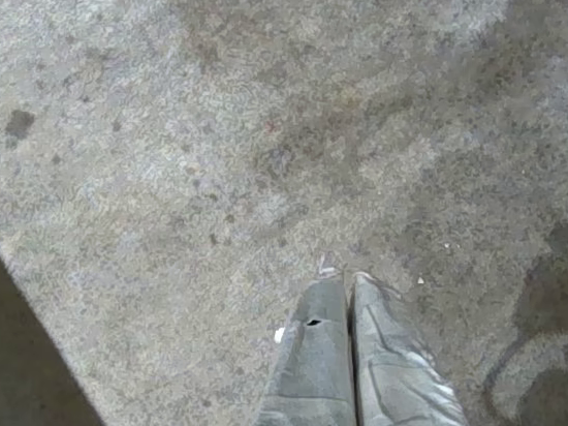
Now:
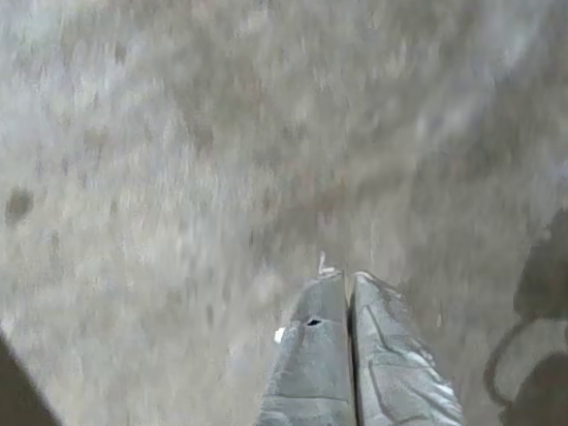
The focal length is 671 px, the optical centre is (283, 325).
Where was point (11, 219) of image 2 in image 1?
[11, 139]
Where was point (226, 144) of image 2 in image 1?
[232, 61]
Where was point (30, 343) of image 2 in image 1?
[29, 267]
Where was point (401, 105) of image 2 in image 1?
[410, 23]
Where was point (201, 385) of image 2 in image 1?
[203, 311]
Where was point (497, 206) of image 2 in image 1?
[506, 128]
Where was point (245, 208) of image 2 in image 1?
[250, 128]
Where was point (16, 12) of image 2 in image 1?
out of view
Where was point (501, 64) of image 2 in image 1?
out of view
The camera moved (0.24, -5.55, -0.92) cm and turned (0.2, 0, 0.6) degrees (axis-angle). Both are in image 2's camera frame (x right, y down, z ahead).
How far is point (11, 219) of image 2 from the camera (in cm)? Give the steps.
Same point in image 1: (11, 139)
Lens distortion: small
Corrected for the turn = (11, 139) rotated by (-0.2, 0, -0.6) degrees = (9, 144)
Shift in y = 144 − 219 = -75 px
Pixels from centre = 144 − 325 = -181 px
Depth = (focal length × move down − pixels from centre × move ahead) ÷ shift = (671 × (-5.55) − (-181) × (-0.92)) ÷ (-75) = (-3724.05 − 166.52) ÷ (-75) = -3890.57 ÷ (-75) = 51.9 cm
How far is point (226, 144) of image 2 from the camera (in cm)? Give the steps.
Same point in image 1: (232, 61)
Lens distortion: small
Corrected for the turn = (232, 61) rotated by (-0.2, 0, -0.6) degrees = (229, 64)
Shift in y = 64 − 144 = -80 px
Pixels from centre = 64 − 325 = -261 px
Depth = (focal length × move down − pixels from centre × move ahead) ÷ shift = (671 × (-5.55) − (-261) × (-0.92)) ÷ (-80) = (-3724.05 − 240.12) ÷ (-80) = -3964.17 ÷ (-80) = 49.6 cm
